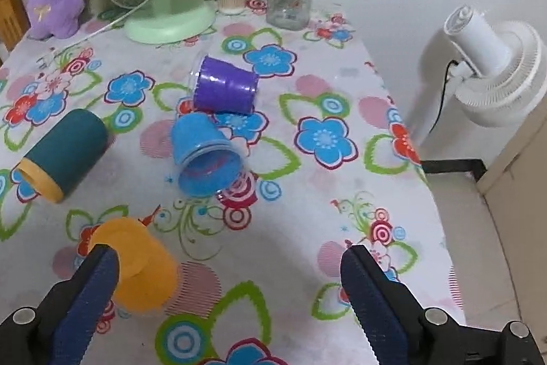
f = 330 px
[request] Suppose the purple plush toy gets carried past the white fan to its far side. Would it go right or left across the image?
[reply] right
[request] In a NumPy image array indexed as img[row, col] with row 0 at the top, is the row index of the purple cup at (224, 87) smaller than that of the purple plush toy?
[reply] no
[request] Stretching a string straight from the camera to each, which of the purple plush toy or the blue cup at (206, 166) needs less string?
[reply] the blue cup
[request] If a box is put right beside the white fan on its right-hand side in the picture, is it horizontally closer to the blue cup at (206, 166) than the white fan is?
[reply] no
[request] Scanning the image column by column from right to left, which do you reach first, the blue cup at (206, 166) or the purple plush toy?
[reply] the blue cup
[request] If the blue cup at (206, 166) were put where the purple plush toy is and the purple plush toy where the blue cup at (206, 166) is, would the purple plush toy be moving away from the camera?
[reply] no
